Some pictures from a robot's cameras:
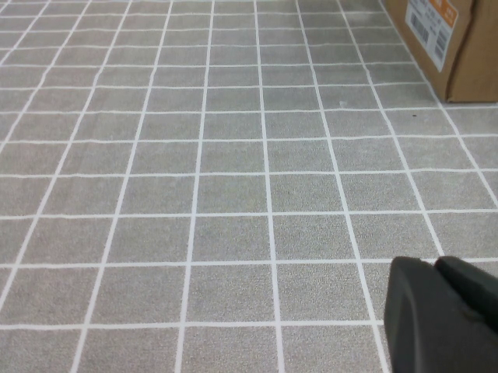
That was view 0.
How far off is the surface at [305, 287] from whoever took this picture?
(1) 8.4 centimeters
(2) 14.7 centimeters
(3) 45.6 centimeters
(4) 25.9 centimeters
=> (4)
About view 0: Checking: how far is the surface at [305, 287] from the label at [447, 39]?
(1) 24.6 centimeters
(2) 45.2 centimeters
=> (1)
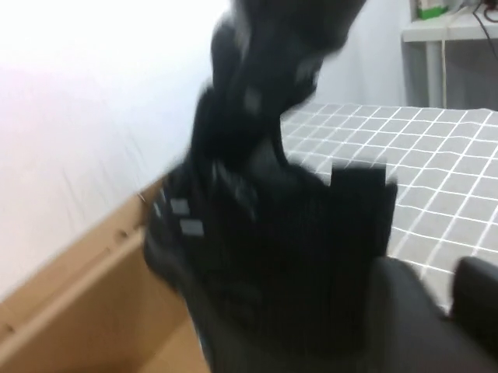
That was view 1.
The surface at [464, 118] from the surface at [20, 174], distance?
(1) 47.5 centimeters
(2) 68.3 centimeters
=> (2)
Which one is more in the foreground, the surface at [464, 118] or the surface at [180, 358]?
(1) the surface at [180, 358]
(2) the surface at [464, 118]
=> (1)
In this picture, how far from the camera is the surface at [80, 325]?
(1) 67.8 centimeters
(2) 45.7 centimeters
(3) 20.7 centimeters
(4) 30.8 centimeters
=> (2)
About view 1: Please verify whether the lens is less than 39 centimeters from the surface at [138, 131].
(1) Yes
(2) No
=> (2)
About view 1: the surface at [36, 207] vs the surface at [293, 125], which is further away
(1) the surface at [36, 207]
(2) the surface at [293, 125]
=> (2)
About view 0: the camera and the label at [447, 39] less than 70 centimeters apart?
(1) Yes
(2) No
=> (1)
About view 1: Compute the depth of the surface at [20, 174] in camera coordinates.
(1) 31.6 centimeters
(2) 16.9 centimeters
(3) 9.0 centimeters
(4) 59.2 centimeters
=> (4)
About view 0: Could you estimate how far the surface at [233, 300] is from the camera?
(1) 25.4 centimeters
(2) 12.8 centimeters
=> (1)
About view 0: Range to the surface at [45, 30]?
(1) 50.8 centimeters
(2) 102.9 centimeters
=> (1)
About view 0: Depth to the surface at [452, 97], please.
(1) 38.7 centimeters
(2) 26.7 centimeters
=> (1)
